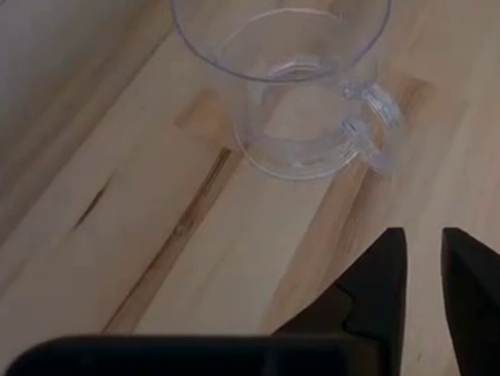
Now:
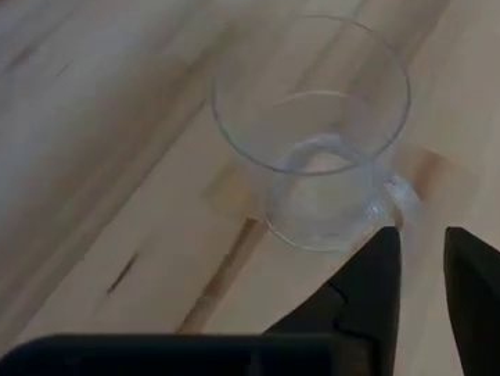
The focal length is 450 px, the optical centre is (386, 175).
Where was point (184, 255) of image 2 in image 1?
[157, 186]
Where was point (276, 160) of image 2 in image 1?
[251, 87]
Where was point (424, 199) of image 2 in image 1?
[408, 121]
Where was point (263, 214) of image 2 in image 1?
[239, 143]
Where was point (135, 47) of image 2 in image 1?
out of view
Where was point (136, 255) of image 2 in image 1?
[106, 187]
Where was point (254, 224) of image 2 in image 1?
[229, 153]
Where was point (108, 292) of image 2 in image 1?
[78, 223]
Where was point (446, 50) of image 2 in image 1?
out of view
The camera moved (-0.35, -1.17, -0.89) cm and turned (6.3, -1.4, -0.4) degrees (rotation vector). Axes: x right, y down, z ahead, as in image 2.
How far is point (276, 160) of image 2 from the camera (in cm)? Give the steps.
Same point in image 1: (251, 87)
Lens distortion: small
Without the rotation = (251, 87) rotated by (-6.3, 1.4, 0.4) degrees = (265, 137)
Shift in y = 137 - 160 = -23 px
Pixels from centre = 137 - 175 = -38 px
Depth = (focal length · move down - pixels from centre · move ahead) / shift = (450 · (-1.17) - (-38) · (-0.89)) / (-23) = (-526.5 - 33.82) / (-23) = -560.32 / (-23) = 24.4 cm
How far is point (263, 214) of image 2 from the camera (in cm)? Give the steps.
Same point in image 1: (239, 143)
Lens distortion: small
Without the rotation = (239, 143) rotated by (-6.3, 1.4, 0.4) degrees = (251, 192)
Shift in y = 192 - 214 = -22 px
Pixels from centre = 192 - 175 = 17 px
Depth = (focal length · move down - pixels from centre · move ahead) / shift = (450 · (-1.17) - 17 · (-0.89)) / (-22) = (-526.5 - (-15.13)) / (-22) = -511.37 / (-22) = 23.2 cm
